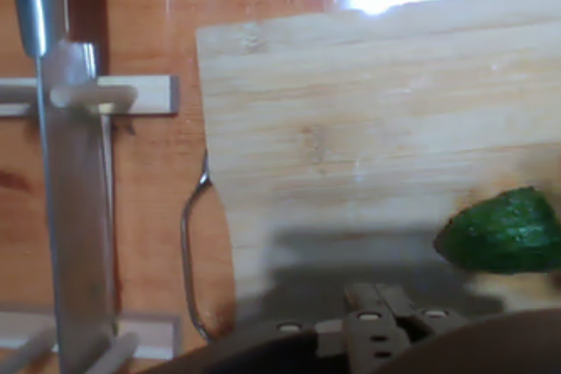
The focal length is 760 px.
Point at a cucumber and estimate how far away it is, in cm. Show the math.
Pixel: (501, 240)
Endpoints: (440, 253), (559, 223)
Size in pixels = √((559 − 440)² + (253 − 223)²) = 123 px
Actual size ≈ 5.5 cm
Depth = focal length × actual size ÷ size in pixels = 760 × 5.5 ÷ 123 = 34.0 cm
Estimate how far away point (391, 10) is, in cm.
36.8
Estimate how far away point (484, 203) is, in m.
0.348
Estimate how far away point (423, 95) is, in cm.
36.6
